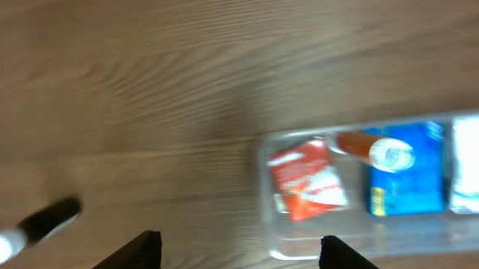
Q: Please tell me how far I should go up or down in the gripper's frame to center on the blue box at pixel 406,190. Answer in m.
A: In gripper coordinates, the vertical correction needed to align with the blue box at pixel 406,190 is 0.109 meters down.
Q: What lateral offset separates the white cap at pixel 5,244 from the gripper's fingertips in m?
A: Just about 0.247 meters to the left.
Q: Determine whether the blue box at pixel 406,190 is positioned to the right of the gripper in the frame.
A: Yes.
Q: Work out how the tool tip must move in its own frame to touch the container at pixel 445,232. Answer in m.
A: It's 0.275 meters to the right, 0.186 meters down and 0.204 meters forward in the gripper's frame.
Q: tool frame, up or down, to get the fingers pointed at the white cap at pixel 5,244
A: It's down in the gripper's frame.
